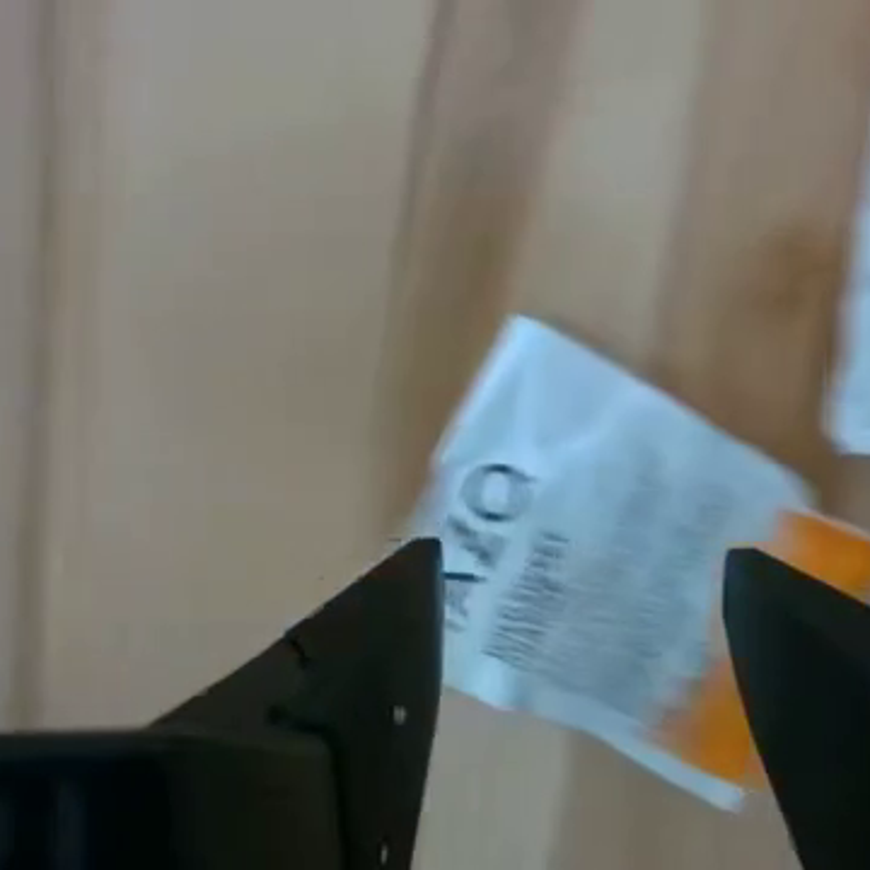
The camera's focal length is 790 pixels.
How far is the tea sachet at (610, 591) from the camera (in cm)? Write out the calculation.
Actual span ~ 6.3 cm
Endpoints: (540, 714), (708, 423)
Span in the image = sqrt((708 - 540)**2 + (714 - 423)**2) = 336 px
Distance from the camera = focal length * actual span / span in the image = 790 * 6.3 / 336 = 14.8 cm
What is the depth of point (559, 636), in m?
0.145
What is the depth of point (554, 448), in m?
0.137
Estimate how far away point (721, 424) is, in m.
0.141
